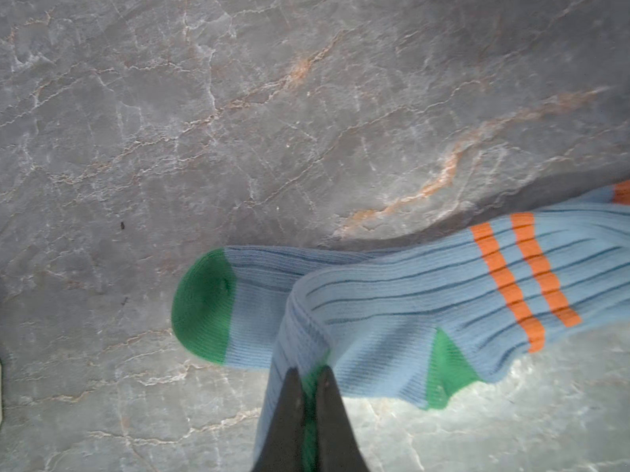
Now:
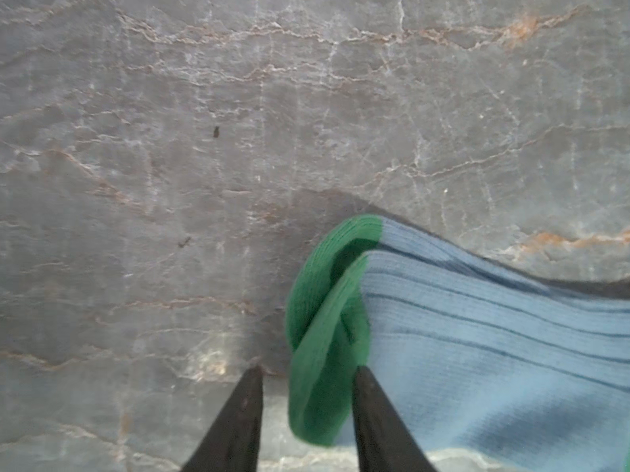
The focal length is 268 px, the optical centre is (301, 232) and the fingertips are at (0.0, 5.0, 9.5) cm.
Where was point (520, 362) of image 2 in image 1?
[356, 321]
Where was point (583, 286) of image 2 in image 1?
[401, 240]
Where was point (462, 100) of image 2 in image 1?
[270, 140]
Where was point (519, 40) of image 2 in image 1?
[299, 79]
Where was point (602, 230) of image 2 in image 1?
[404, 193]
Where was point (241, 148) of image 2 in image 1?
[139, 229]
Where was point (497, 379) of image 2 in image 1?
[344, 340]
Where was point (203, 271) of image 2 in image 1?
[140, 315]
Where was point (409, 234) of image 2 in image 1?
[247, 251]
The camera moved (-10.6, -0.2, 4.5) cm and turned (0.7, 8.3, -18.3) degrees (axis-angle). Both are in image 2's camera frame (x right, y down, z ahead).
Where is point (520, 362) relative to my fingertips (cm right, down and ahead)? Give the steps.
Same point in image 1: (356, 321)
Lens distortion: small
Without the rotation = (356, 321) rotated by (-0.7, -8.3, 18.3) degrees = (286, 330)
Parallax in x = 286 - 520 = -234 px
Pixels from centre = 286 - 301 = -15 px
Depth = (focal length * move right - pixels from centre * move ahead) / parallax = (268 * (-10.6) - (-15) * 4.5) / (-234) = (-2840.8 - (-67.5)) / (-234) = -2773.3 / (-234) = 11.9 cm
Right of the camera: about 9.8 cm
Down from the camera: about 5.4 cm
From the fingertips = (right, down, depth) - fingertips = (9.8, 5.4, 11.9) - (0.0, 5.0, 9.5) = (9.8, 0.4, 2.4) cm
Would closing now pinch that exact spot? no
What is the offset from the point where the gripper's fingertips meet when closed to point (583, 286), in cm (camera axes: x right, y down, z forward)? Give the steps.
Same point in image 1: (401, 240)
Lens distortion: small
Without the rotation = (401, 240) rotated by (-0.7, -8.3, 18.3) degrees = (352, 267)
Parallax in x = 352 - 583 = -231 px
Pixels from centre = 352 - 301 = 51 px
Depth = (focal length * move right - pixels from centre * move ahead) / parallax = (268 * (-10.6) - 51 * 4.5) / (-231) = (-2840.8 - 229.5) / (-231) = -3070.3 / (-231) = 13.3 cm
Right of the camera: about 14.1 cm
Down from the camera: about 2.5 cm
From the fingertips = (right, down, depth) - fingertips = (14.1, 2.5, 13.3) - (0.0, 5.0, 9.5) = (14.1, -2.5, 3.8) cm
Would closing now pinch that exact spot? no
